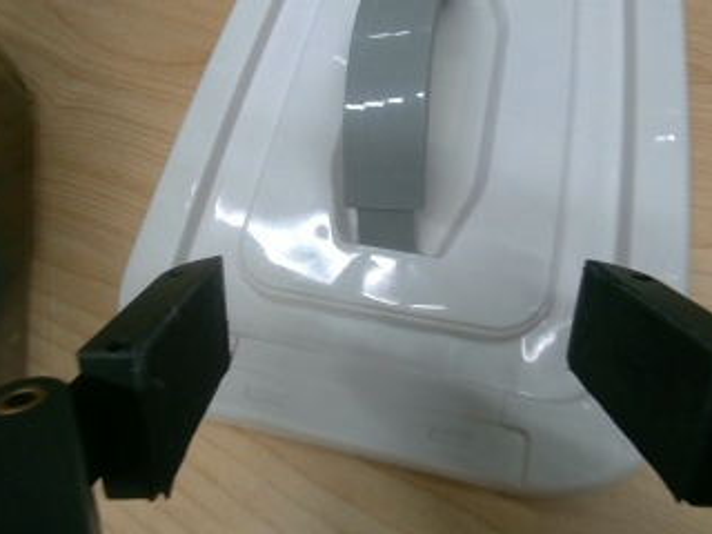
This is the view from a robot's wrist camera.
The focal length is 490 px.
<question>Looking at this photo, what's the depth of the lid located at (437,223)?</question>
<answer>16.4 cm</answer>
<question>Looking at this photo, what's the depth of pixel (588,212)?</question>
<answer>16.0 cm</answer>
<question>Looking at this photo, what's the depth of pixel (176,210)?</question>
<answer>17.0 cm</answer>
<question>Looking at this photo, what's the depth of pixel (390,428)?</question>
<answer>14.0 cm</answer>
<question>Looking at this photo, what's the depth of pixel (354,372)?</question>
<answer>14.8 cm</answer>
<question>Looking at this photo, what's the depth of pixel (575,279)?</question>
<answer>15.2 cm</answer>
